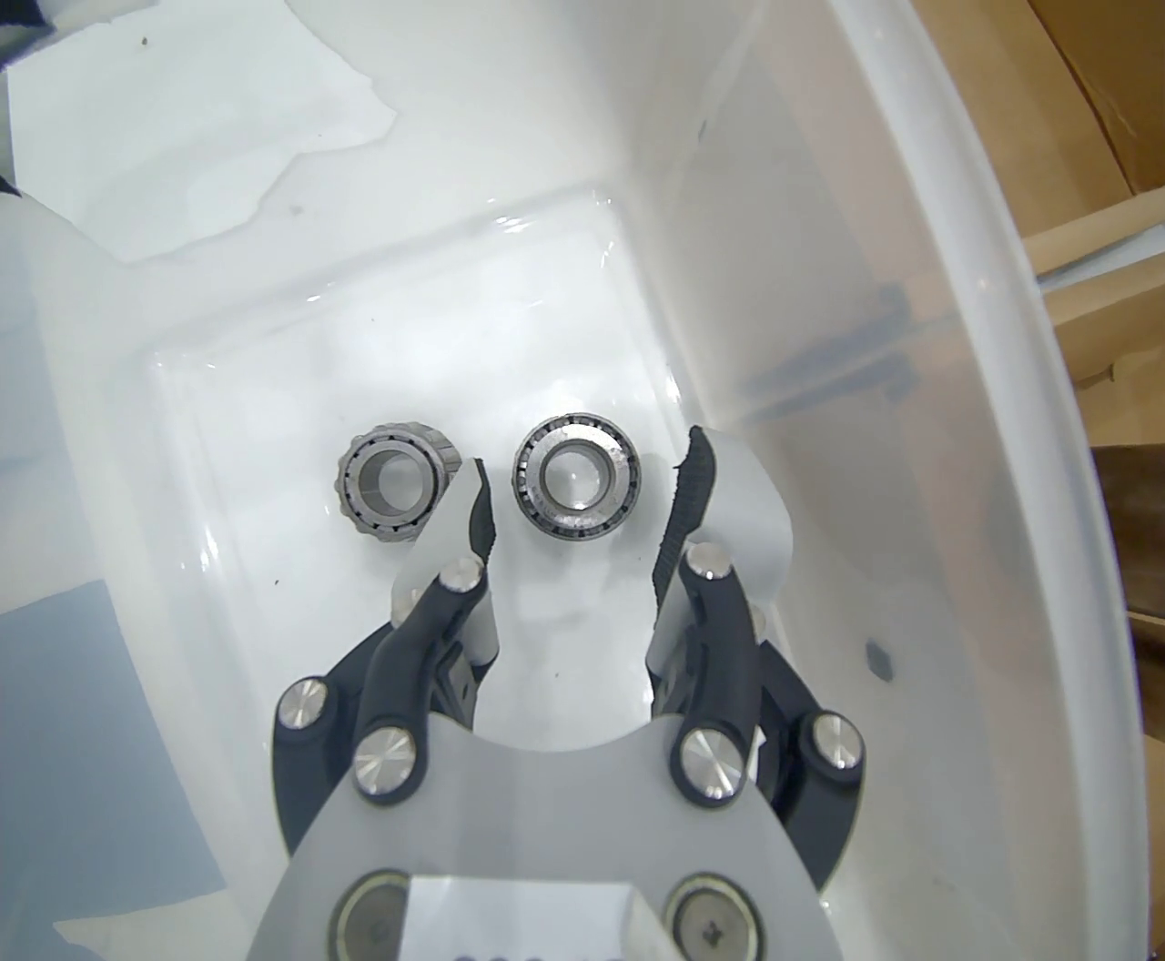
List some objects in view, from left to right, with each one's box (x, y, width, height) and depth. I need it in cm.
- clear plastic bin: [0, 0, 1147, 961], 14.6 cm
- metal roller bearing: [335, 422, 126, 119], 14.0 cm
- metal roller bearing: [512, 413, 130, 128], 14.1 cm

